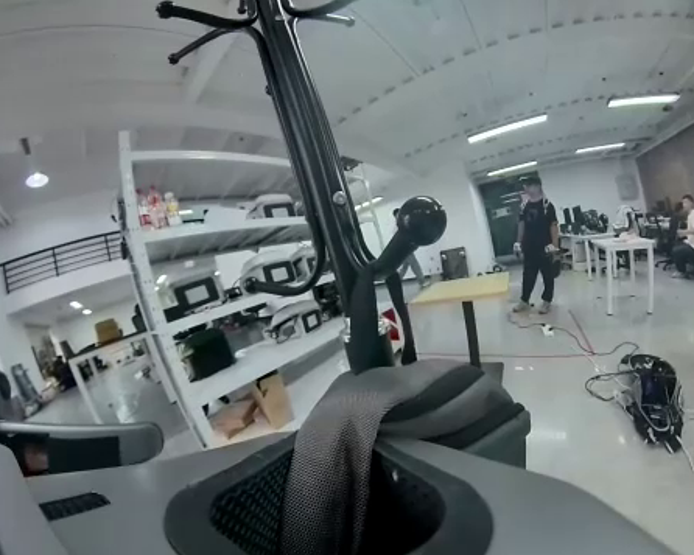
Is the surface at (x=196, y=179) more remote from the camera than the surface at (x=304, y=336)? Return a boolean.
False
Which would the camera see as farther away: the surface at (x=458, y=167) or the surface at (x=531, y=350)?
Looks like the surface at (x=458, y=167).
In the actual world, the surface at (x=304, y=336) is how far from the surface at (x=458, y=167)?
They're about 4.89m apart.
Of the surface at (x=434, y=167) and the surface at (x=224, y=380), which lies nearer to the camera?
The surface at (x=224, y=380) is in front.
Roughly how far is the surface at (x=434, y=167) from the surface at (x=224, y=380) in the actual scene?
Around 5.47m.
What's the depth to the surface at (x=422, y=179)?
I'd estimate 5.00m.
